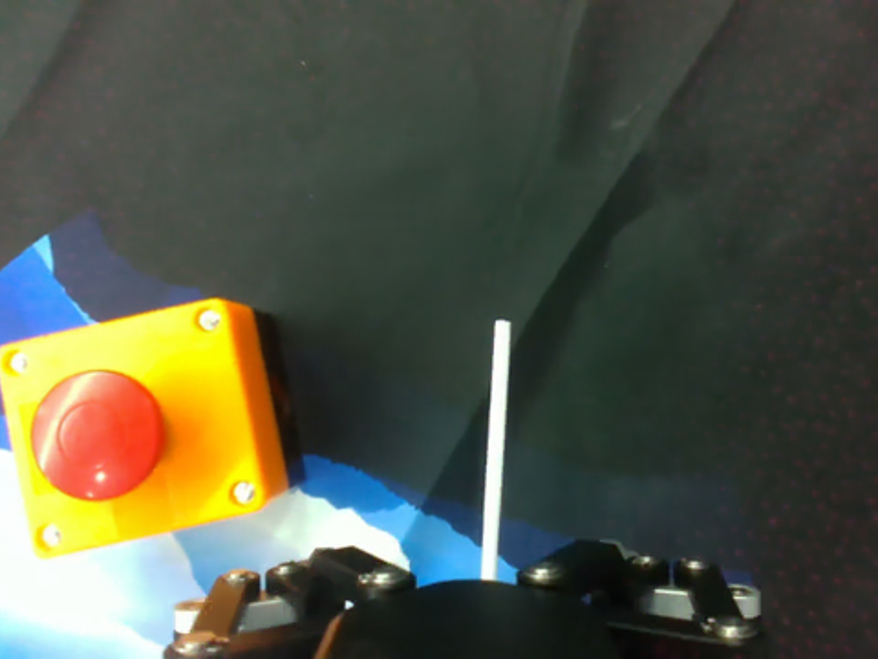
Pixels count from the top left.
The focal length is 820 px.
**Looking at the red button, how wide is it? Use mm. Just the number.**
38

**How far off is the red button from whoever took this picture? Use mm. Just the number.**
249

